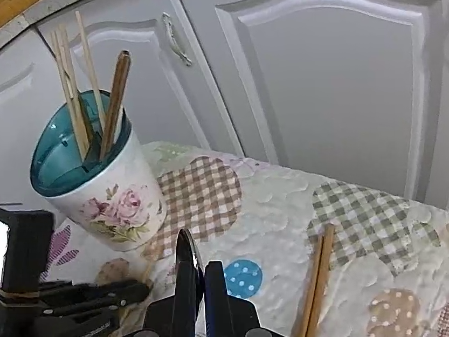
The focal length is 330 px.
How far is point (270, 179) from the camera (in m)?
0.349
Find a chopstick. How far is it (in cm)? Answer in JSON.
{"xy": [124, 62], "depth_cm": 23.2}
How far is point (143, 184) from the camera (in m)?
0.328
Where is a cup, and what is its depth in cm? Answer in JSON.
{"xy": [115, 198], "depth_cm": 30.3}
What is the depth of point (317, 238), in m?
0.281
